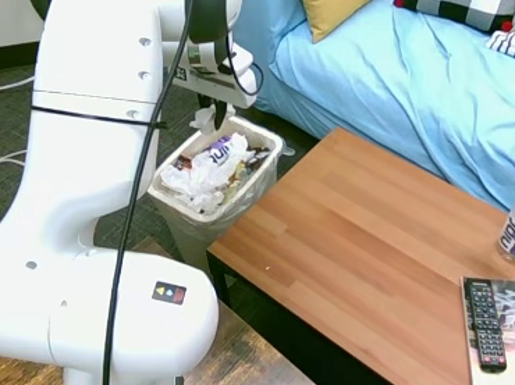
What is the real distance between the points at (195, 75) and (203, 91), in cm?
3.6
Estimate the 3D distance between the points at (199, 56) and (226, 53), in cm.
4.7
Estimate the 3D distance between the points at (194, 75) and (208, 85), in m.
0.04
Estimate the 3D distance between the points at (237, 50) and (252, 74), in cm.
5.5
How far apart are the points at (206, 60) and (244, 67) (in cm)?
12.6
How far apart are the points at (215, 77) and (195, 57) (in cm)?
16.2
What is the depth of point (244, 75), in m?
1.07
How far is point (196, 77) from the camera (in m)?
1.12
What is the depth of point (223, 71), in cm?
105.0
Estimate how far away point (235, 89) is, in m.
1.08
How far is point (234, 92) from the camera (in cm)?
109.1
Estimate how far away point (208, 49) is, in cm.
92.6
